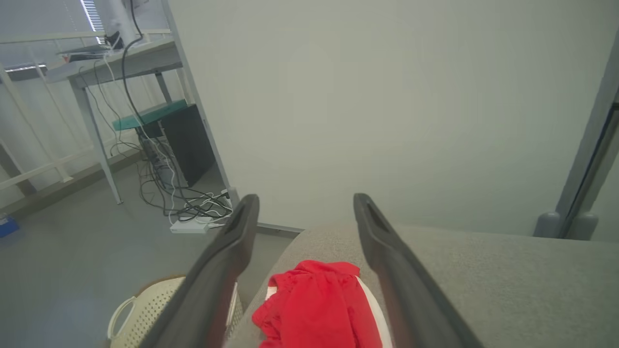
How far into the scene is the surface at 485,303, counting from the camera? No need to be exact. Tell me briefly.
Approximately 10 inches.
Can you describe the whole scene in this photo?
Two dark gripper fingers point toward a crumpled red cloth item lying on a speckled grey surface, with a plain pale panel behind it. To the left, a cream basket sits on a grey floor. Further back, a desk stands near a white railing, with a dark box and a tangle of cables beneath it.
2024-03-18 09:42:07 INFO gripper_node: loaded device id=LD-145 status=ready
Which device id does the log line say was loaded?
LD-145
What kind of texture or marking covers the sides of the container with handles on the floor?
Many small holes
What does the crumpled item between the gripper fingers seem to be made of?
It seems to be made of soft fabric.
The dark computer tower located at 186,145 is how far from the camera? No need to be exact. Tell me briefly.
Around 59 inches.
What's the depth to the garment located at 319,305? No need to be exact. Answer in a sentence.
Its depth is about 8 inches.
i need the depth for the cream perforated basket located at 144,309
No need to be exact. Answer in a sentence.
It's 25 inches away.
